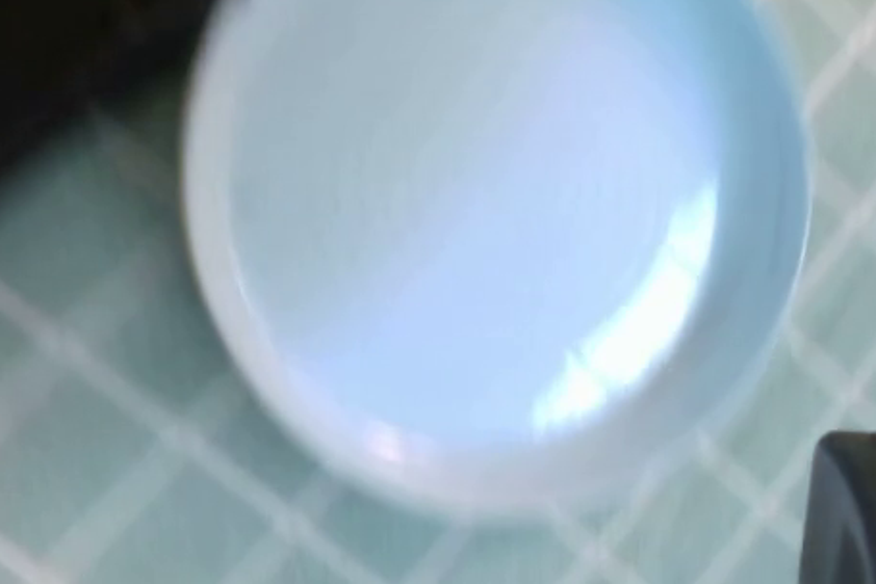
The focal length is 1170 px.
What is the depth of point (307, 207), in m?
0.330
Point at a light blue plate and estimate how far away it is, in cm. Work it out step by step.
Location: (493, 164)
Edges: (187, 100), (793, 279)
Span in pixels = sqrt((793 - 187)^2 + (279 - 100)^2) = 632 px
Physical span ≈ 19.5 cm
Depth = focal length * physical span / span in pixels = 1170 * 19.5 / 632 = 36.1 cm
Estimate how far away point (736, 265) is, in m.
0.382
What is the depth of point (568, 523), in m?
0.378
